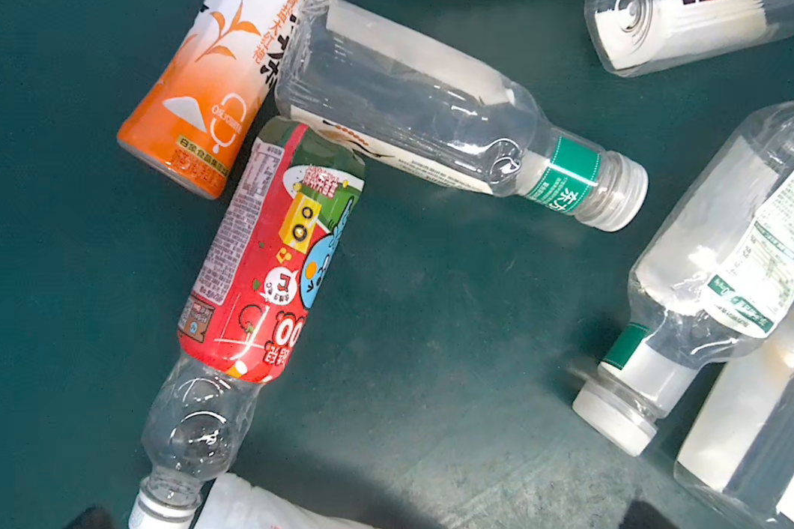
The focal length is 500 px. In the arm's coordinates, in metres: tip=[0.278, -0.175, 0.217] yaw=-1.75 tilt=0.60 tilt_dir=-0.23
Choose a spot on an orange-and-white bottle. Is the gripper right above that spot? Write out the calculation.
Orange-and-white bottle: pixel (186, 129)
Going straight down, the gripper lands at: (347, 374)
Offset right in the image ≈ -0.082 m
Offset up in the image ≈ 0.120 m
Image right, in the arm's axes = (cos(yaw), sin(yaw)) = (cos(-1.75), sin(-1.75)) = (-0.178, -0.984)
Image up, in the arm's axes = (-sin(yaw), cos(yaw)) = (0.984, -0.178)
Move = offset right × image right + offset up × image up = -0.082 × (-0.178, -0.984) + 0.120 × (0.984, -0.178) = (0.133, 0.059) m
Target = tip + move = (0.278, -0.175) + (0.133, 0.059) = (0.411, -0.116) m
Length of the move = √(0.133² + 0.059²) = 0.145 m
Lined up (within 0.02 m)? 0.145 ≥ 0.02, so no
